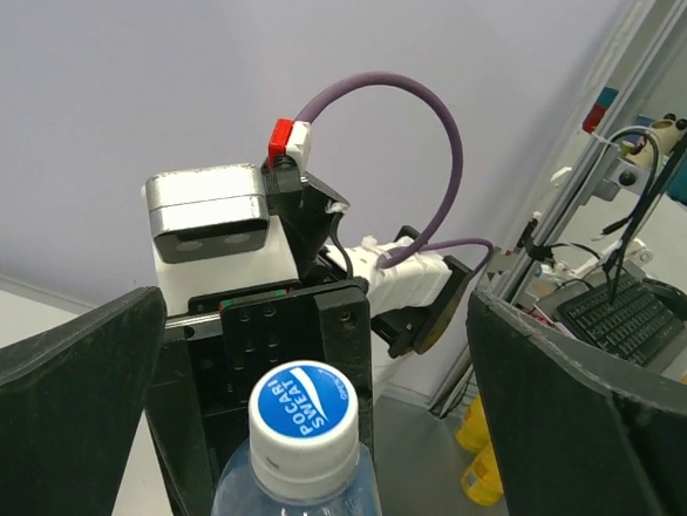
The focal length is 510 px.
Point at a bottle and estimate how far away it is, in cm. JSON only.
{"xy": [298, 472], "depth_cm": 13.0}
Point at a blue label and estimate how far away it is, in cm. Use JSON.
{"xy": [304, 393], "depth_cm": 13.6}
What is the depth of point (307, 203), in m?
0.276
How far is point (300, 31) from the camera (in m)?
0.760
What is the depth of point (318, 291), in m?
0.213
